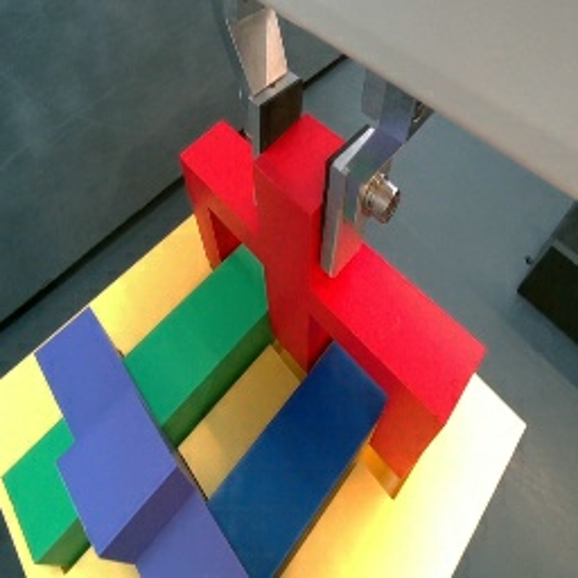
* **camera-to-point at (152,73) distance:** 319 millimeters
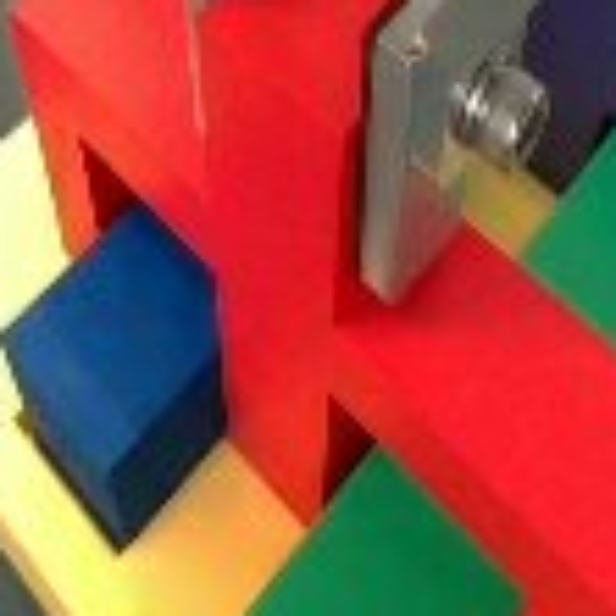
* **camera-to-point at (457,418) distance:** 138 millimeters
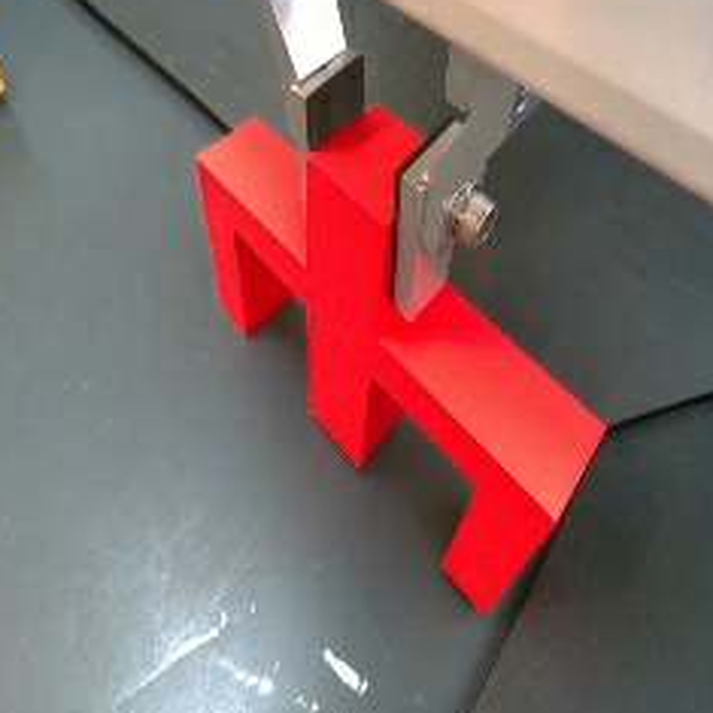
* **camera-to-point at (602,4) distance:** 63 millimeters
